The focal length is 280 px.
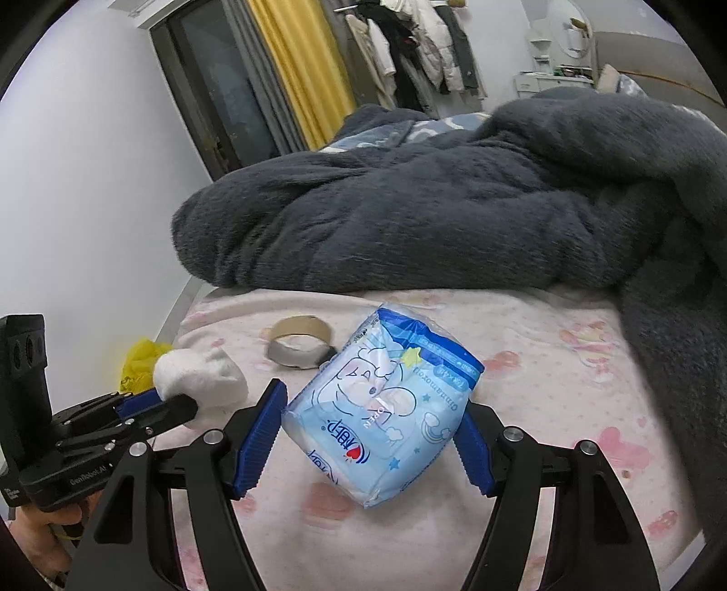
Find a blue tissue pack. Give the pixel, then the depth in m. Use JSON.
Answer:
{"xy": [386, 409], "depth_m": 0.093}

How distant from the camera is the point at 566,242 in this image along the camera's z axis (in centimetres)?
17.6

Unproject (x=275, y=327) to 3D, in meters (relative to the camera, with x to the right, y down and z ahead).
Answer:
(-0.071, 0.017, 0.219)

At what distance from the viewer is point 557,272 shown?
19.3 centimetres

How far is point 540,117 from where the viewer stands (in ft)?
0.654

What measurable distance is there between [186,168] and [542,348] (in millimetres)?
2325

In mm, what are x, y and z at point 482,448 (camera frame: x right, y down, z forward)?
(37, 44, 72)

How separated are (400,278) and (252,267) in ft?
0.587

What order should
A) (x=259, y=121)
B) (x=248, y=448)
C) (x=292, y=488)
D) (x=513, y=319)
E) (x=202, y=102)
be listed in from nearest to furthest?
(x=248, y=448) → (x=292, y=488) → (x=513, y=319) → (x=202, y=102) → (x=259, y=121)

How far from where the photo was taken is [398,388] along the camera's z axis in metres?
0.096

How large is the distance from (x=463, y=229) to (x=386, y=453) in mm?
182

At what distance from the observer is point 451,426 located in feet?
0.298

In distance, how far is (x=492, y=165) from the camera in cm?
24.5

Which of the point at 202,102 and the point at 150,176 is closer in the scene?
the point at 150,176

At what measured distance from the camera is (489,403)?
15.7cm

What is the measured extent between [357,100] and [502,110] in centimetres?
170.7

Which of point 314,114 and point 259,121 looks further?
point 259,121

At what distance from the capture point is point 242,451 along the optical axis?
0.229 feet
